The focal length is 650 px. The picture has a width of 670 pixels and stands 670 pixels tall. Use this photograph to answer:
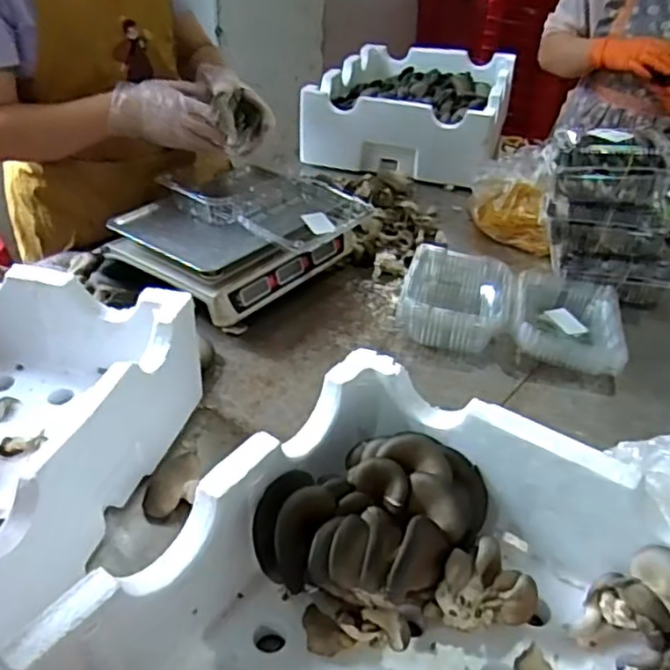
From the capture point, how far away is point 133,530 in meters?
0.710

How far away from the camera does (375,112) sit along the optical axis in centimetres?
152.4

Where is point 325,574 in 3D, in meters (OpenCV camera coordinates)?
(-0.008, 0.198, 0.542)

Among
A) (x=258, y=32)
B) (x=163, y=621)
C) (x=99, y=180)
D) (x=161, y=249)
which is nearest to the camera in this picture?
(x=163, y=621)

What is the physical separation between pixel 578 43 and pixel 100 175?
3.902 feet

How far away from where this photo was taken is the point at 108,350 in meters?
0.835

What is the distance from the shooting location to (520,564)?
656 mm

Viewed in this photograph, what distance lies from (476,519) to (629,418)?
0.361 m

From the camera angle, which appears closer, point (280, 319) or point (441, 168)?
point (280, 319)

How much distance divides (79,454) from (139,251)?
53.1cm

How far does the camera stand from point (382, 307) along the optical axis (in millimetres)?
1101

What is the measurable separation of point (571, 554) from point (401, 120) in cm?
113.6

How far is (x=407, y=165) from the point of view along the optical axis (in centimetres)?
154.9

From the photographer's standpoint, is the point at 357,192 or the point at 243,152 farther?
the point at 357,192

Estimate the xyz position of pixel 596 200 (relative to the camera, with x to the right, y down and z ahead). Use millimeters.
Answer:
(422, -216, 1055)

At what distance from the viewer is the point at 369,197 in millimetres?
1379

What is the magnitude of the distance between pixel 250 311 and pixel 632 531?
0.626 metres

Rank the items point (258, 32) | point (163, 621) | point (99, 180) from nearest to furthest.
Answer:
point (163, 621), point (99, 180), point (258, 32)

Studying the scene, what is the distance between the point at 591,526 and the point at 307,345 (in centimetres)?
51.7

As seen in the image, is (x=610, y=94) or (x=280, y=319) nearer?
(x=280, y=319)

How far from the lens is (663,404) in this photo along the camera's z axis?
88.7cm

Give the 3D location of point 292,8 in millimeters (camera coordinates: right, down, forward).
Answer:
(-155, -1191, 2387)

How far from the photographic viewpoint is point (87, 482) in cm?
61.5
